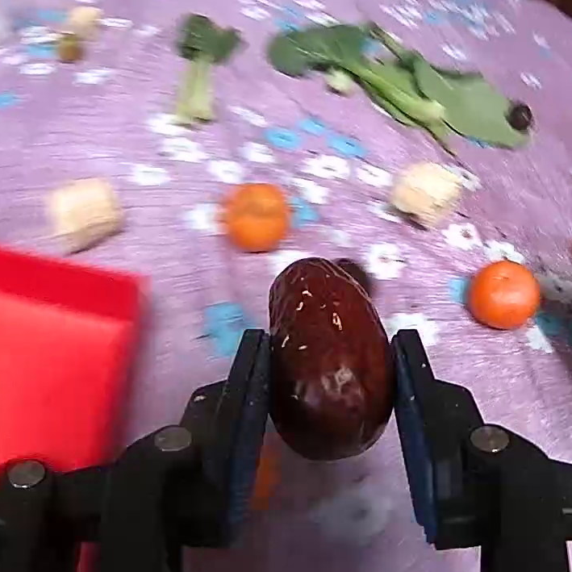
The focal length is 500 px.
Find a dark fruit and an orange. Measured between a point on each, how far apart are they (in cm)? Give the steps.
Dark fruit: at (331, 353), depth ≈ 10.6 cm
Orange: at (501, 291), depth ≈ 21.4 cm
Offset in the image plane ≈ 7.7 cm
Depth offset = 21.4 - 10.6 = 10.8 cm
Distance = √(offset in the image plane² + depth offset²) = √(7.7² + 10.8²) = 13.3 cm
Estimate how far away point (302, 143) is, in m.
0.304
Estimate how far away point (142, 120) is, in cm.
29.4
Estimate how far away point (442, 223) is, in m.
0.272
